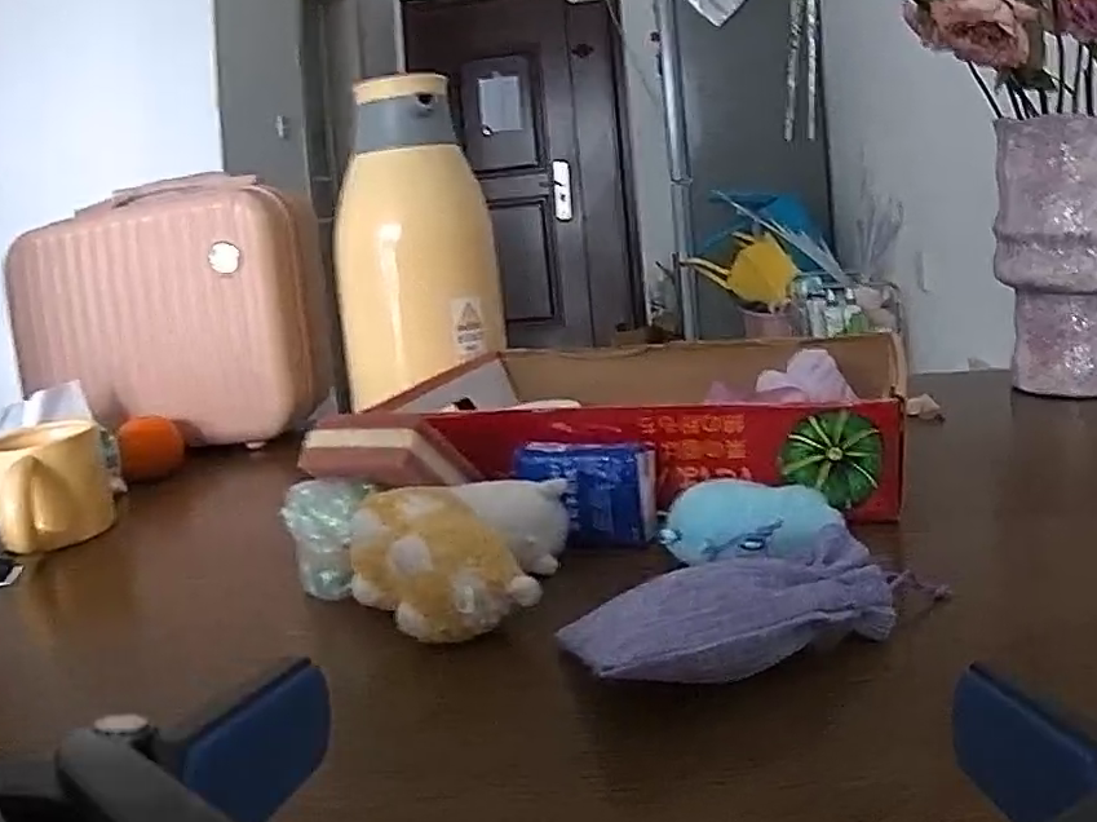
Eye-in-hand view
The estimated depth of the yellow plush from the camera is 40.2 cm.
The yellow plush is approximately 5.9 cm in width.
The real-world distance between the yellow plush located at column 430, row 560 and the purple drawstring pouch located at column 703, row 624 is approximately 12.5 cm.
